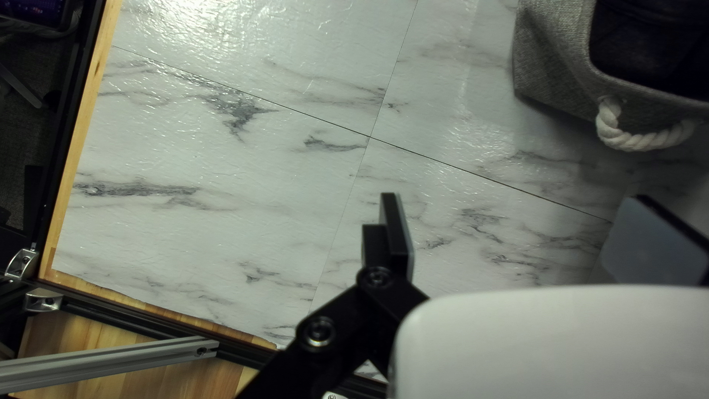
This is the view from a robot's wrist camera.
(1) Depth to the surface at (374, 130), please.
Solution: About 17.6 inches
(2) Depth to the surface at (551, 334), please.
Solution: About 2.8 inches
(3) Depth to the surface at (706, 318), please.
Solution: About 2.9 inches
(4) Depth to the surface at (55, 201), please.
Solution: About 17.9 inches
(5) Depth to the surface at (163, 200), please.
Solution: About 17.7 inches
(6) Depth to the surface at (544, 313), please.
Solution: About 2.9 inches
